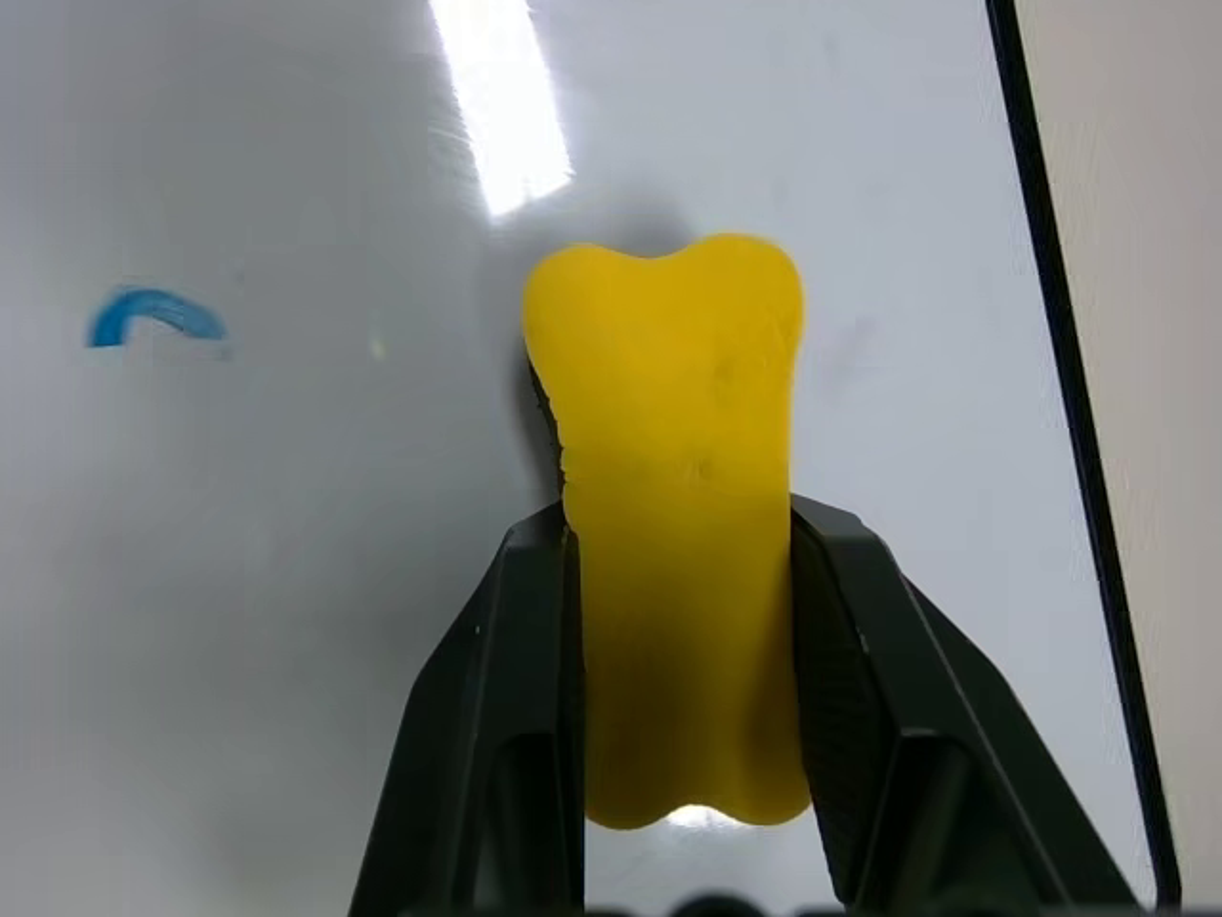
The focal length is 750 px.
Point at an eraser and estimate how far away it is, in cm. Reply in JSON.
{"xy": [669, 516], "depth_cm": 8.4}
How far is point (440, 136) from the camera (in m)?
0.099
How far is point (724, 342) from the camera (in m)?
0.086
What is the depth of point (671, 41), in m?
0.105
